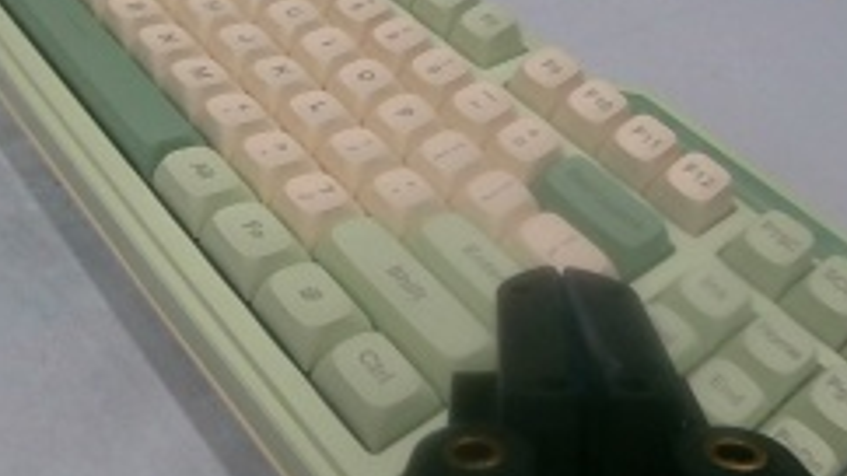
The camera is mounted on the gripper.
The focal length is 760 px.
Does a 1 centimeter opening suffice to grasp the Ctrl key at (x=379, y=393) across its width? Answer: no
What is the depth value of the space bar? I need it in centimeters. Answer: approximately 19.7 centimeters
